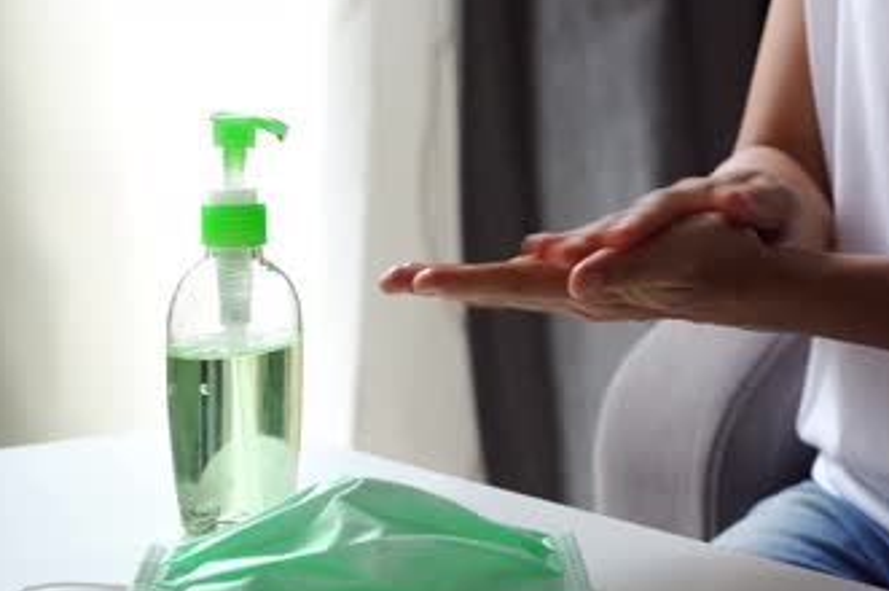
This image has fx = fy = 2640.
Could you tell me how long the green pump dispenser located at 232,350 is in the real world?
I'd say 5.7 inches.
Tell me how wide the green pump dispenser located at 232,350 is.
Looks like 1.9 inches.
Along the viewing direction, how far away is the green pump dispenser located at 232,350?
I'd estimate 36.9 inches.
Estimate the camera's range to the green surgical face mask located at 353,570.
It's about 32.9 inches away.
